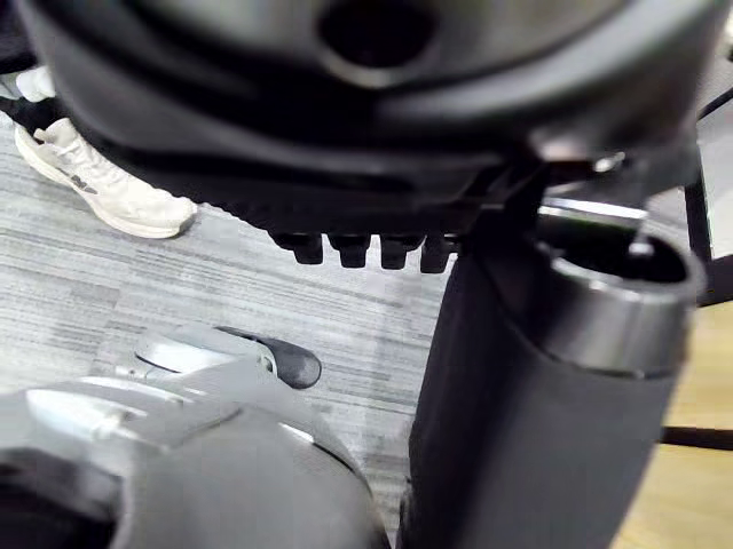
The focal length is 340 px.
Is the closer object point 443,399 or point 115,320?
point 443,399

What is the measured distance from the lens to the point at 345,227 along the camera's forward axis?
0.08m

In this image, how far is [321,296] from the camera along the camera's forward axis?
25.26 inches

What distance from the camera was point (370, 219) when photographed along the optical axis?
0.07 meters

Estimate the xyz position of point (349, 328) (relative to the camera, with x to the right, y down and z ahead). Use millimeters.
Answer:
(-58, 68, 645)

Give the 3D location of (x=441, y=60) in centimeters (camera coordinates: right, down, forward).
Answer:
(0.7, -2.7, 3.9)

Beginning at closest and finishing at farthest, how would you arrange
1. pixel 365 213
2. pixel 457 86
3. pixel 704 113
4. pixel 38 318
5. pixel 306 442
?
pixel 457 86, pixel 365 213, pixel 306 442, pixel 38 318, pixel 704 113

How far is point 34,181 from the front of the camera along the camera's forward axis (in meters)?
0.55

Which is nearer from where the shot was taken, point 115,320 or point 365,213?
point 365,213

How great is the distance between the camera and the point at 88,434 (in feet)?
0.25

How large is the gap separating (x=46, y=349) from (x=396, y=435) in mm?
580

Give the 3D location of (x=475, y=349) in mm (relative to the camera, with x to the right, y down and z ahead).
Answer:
(17, 10, 61)

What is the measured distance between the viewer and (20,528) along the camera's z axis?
5.1 centimetres

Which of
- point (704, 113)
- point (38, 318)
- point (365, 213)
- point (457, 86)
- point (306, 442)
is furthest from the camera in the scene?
point (704, 113)

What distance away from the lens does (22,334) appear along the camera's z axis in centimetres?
51.5

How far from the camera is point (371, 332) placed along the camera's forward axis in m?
0.66

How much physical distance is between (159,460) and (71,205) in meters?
0.69

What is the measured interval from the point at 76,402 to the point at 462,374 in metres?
0.09

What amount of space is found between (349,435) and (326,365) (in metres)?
0.13

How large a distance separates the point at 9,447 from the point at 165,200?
1.895 ft

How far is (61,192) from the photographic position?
558mm

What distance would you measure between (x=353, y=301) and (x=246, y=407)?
529 millimetres

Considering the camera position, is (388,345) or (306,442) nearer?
(306,442)
